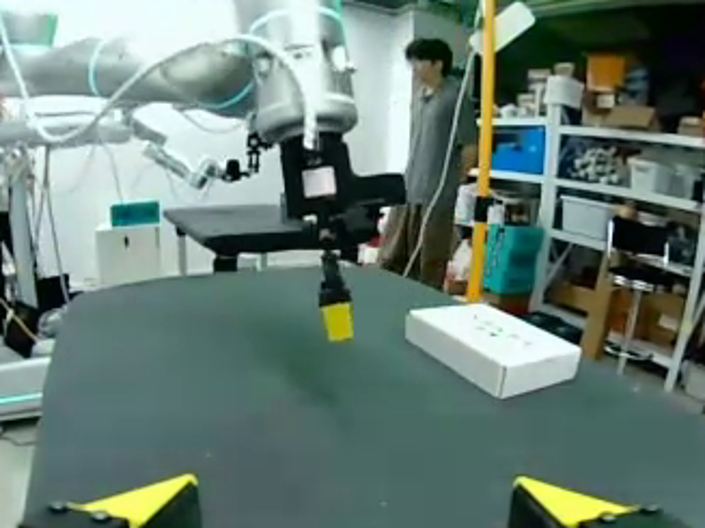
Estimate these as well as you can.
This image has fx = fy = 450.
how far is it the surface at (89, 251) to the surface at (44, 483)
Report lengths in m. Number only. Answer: 3.023
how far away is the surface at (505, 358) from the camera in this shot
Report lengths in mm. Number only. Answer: 490
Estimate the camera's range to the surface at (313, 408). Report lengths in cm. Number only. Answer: 45.1
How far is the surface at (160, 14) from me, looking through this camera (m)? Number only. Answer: 2.796
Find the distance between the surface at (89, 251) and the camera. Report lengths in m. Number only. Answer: 2.824
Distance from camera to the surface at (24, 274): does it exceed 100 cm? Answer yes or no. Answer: Yes
